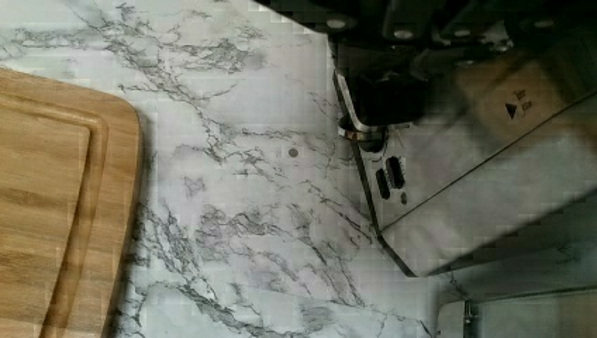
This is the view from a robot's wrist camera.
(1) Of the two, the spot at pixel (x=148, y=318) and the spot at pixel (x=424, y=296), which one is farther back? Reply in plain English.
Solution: For the spot at pixel (x=148, y=318) versus the spot at pixel (x=424, y=296), the deeper object is the spot at pixel (x=424, y=296).
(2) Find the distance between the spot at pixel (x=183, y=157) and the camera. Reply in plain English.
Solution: The z-distance from the camera to the spot at pixel (x=183, y=157) is 26.0 cm.
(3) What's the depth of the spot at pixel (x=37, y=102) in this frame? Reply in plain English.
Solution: The spot at pixel (x=37, y=102) sits 23.5 cm from the camera.
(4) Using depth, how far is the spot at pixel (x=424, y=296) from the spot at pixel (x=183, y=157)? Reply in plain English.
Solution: The direct distance between the spot at pixel (x=424, y=296) and the spot at pixel (x=183, y=157) works out to 16.5 cm.
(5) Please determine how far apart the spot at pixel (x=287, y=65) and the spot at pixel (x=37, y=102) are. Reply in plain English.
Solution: Straight-line distance, the spot at pixel (x=287, y=65) to the spot at pixel (x=37, y=102): 15.3 cm.
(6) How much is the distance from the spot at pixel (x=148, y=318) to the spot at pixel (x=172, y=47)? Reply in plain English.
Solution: The actual distance between the spot at pixel (x=148, y=318) and the spot at pixel (x=172, y=47) is close to 17.0 cm.
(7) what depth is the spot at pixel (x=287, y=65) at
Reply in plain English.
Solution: The camera sees the spot at pixel (x=287, y=65) at a depth of 30.2 cm.
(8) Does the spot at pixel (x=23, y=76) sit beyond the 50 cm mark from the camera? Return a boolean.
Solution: False
